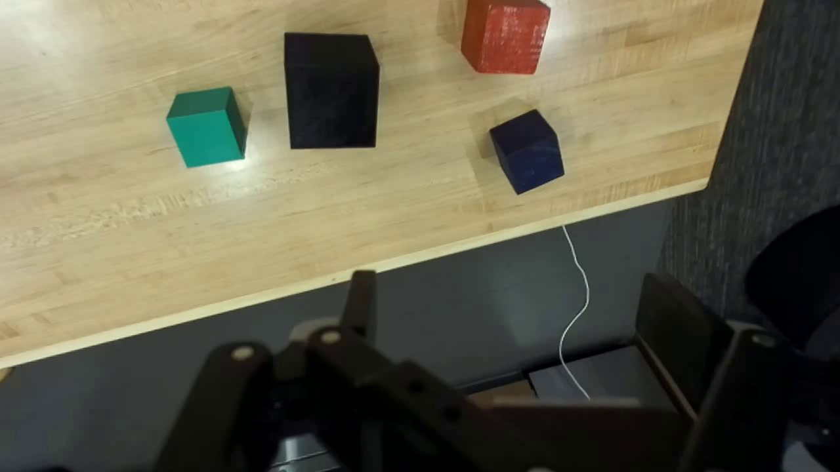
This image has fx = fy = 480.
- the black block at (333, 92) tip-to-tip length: 3.6 inches
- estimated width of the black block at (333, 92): 2.5 inches
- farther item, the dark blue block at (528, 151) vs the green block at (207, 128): the dark blue block
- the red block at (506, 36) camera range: 14.2 inches
